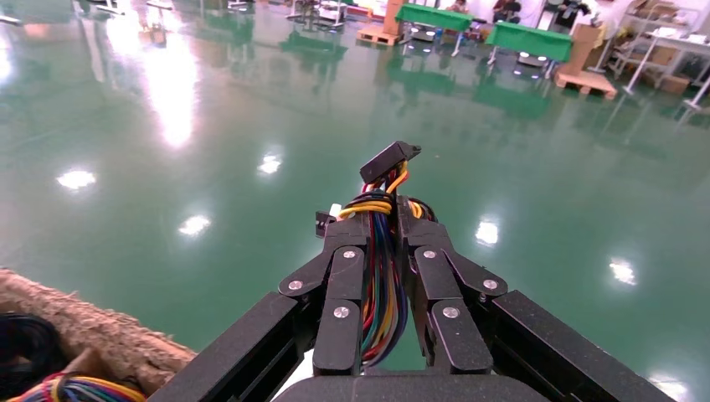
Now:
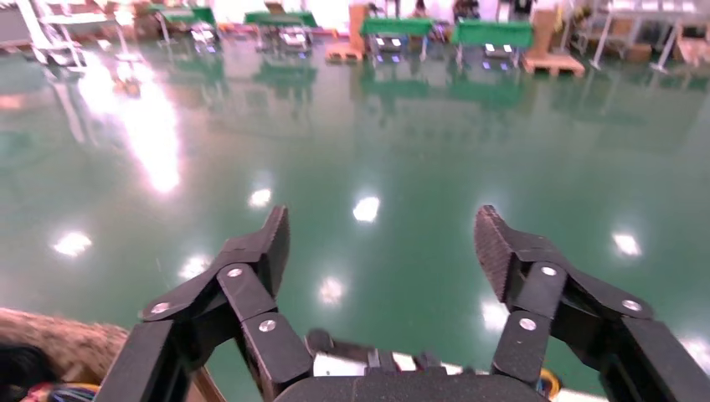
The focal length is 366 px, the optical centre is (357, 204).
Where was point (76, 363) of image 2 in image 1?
[85, 345]
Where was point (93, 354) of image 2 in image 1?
[102, 340]
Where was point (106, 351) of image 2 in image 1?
[117, 339]
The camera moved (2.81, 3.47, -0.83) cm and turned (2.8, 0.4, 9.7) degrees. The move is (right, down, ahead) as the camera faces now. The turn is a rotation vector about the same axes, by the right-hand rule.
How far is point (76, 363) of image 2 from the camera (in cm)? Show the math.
Match in image 1: (85, 345)
Lens distortion: small
With the camera's turn undone = (85, 345) rotated by (-2.8, -0.4, -9.7) degrees = (105, 412)
Disparity in y = 412 - 363 = 49 px
Pixels from centre = 412 - 204 = 208 px
Depth = (focal length × move down - pixels from centre × move ahead) / disparity = (366 × 3.47 - 208 × (-0.83)) / 49 = (1270.02 - (-172.64)) / 49 = 1442.66 / 49 = 29.4 cm
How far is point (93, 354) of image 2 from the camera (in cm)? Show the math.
Match in image 1: (102, 340)
Lens distortion: small
With the camera's turn undone = (102, 340) rotated by (-2.8, -0.4, -9.7) degrees = (121, 404)
Disparity in y = 404 - 354 = 50 px
Pixels from centre = 404 - 204 = 200 px
Depth = (focal length × move down - pixels from centre × move ahead) / disparity = (366 × 3.47 - 200 × (-0.83)) / 50 = (1270.02 - (-166)) / 50 = 1436.02 / 50 = 28.7 cm
